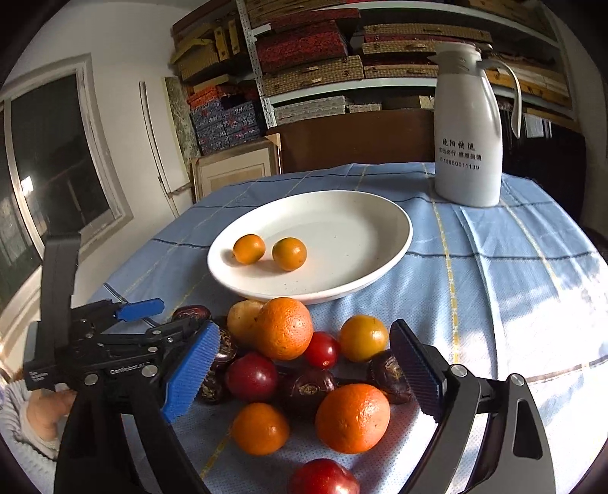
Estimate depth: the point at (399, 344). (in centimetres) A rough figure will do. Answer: 10 centimetres from the camera.
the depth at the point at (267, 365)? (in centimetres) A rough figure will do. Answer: Roughly 15 centimetres from the viewpoint.
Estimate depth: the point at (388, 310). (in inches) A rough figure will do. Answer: About 8 inches from the camera.
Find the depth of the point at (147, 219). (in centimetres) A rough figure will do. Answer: Roughly 116 centimetres from the viewpoint.
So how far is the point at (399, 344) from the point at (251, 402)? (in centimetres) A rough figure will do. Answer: approx 11 centimetres
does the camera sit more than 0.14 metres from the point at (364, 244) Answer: yep
